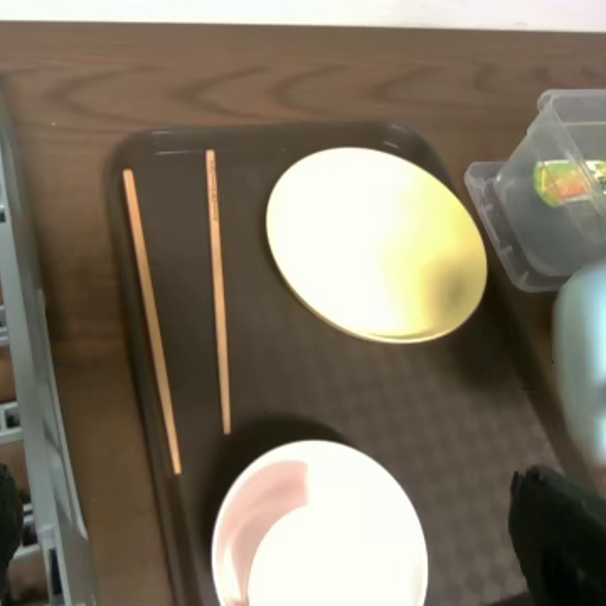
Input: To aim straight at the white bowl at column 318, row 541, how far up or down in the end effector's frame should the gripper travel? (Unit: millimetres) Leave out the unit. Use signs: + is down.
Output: +200
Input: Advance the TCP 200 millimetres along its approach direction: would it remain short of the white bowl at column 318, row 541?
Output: No.
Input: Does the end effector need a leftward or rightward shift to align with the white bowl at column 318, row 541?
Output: right
